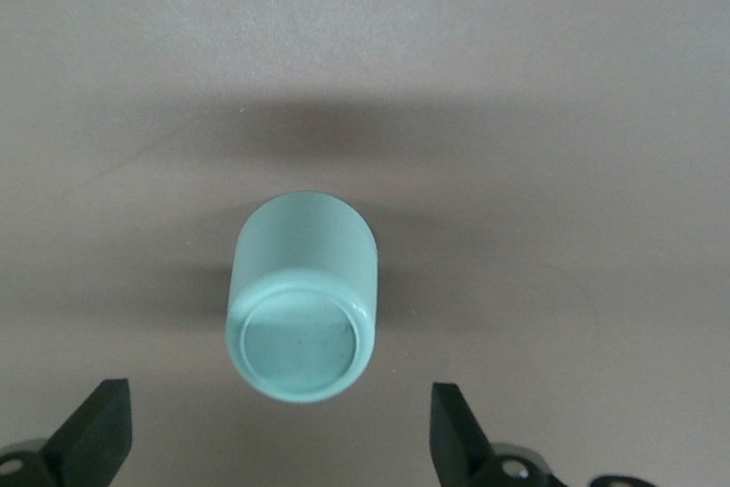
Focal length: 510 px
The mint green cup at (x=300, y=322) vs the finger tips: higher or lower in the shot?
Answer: higher
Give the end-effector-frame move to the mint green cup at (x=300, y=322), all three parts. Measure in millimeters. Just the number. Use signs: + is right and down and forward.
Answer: [4, -14, 30]
